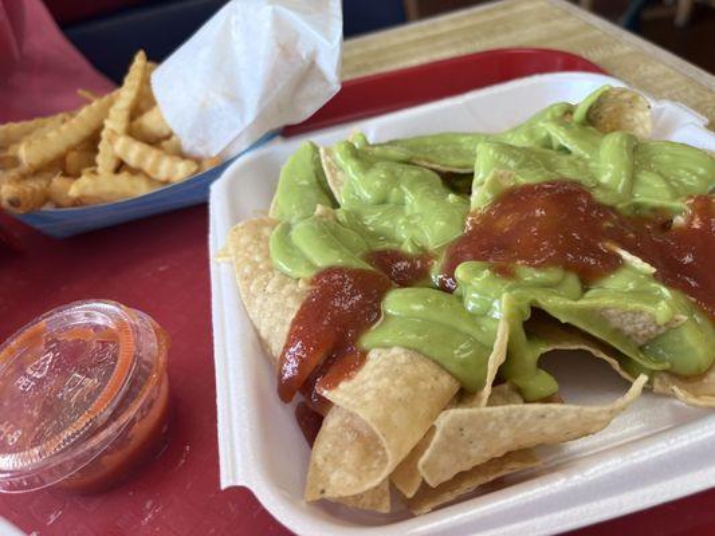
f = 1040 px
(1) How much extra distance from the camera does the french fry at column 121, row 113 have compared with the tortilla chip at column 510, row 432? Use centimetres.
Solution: 21.7 centimeters.
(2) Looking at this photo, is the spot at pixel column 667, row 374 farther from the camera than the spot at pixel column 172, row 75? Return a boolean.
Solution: False
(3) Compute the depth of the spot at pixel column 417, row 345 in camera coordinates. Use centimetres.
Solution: 40.6 centimeters.
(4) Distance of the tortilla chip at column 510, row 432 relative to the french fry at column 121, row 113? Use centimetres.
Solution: 32.7 centimeters.
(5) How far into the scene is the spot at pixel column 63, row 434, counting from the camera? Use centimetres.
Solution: 43.0 centimeters.
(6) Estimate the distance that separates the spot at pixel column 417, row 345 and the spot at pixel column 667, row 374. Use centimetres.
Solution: 9.9 centimeters.
